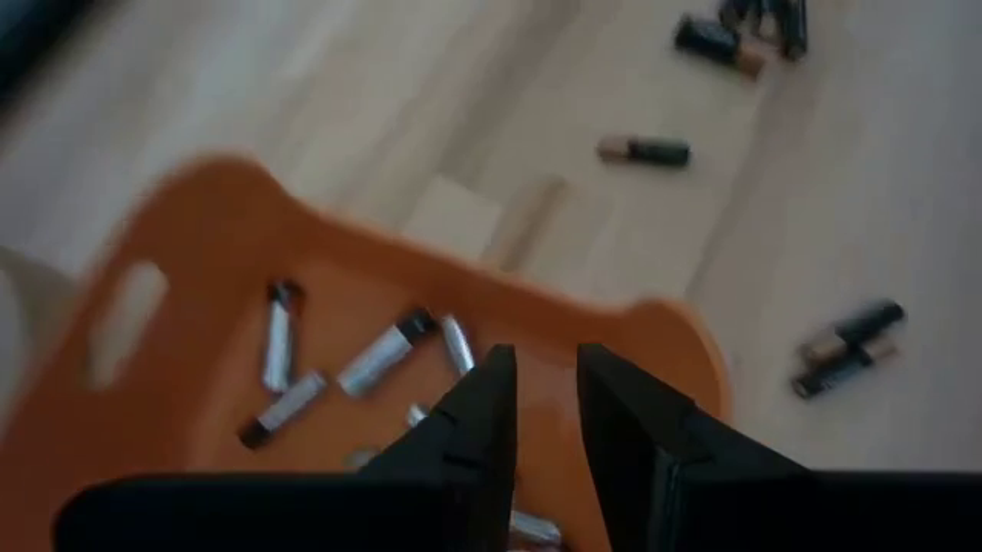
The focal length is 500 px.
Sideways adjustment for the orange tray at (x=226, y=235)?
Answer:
left 11.8cm
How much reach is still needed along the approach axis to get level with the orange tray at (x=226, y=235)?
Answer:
about 9.6cm
